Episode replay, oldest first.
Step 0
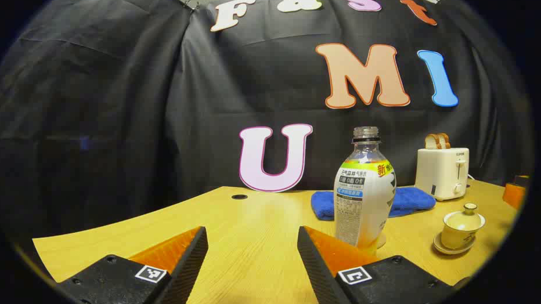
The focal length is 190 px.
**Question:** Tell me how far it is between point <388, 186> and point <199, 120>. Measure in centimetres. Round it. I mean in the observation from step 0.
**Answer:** 86

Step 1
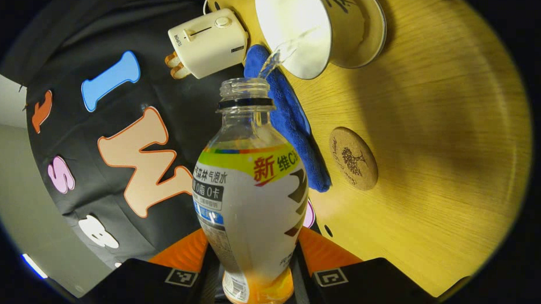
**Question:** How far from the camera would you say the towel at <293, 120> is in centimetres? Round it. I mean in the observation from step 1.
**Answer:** 36

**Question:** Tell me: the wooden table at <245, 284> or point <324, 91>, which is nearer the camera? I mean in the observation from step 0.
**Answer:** wooden table at <245, 284>

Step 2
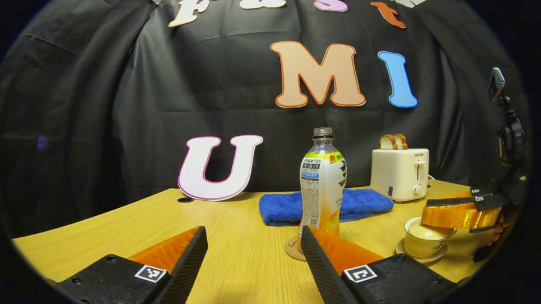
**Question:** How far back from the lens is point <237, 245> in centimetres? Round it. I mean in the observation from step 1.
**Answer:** 8

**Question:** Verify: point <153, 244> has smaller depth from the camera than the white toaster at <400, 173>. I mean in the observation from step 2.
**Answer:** Yes.

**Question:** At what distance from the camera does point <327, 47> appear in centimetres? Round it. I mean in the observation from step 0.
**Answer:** 66

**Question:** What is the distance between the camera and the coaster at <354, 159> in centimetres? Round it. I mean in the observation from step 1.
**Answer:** 27

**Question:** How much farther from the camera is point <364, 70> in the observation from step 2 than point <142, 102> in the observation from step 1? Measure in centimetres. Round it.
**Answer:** 12

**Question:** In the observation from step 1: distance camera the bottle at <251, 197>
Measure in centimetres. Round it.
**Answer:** 7

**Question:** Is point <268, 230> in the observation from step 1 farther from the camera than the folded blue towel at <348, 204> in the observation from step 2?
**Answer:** No.

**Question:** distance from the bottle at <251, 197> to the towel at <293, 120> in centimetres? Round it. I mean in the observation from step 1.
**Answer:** 30

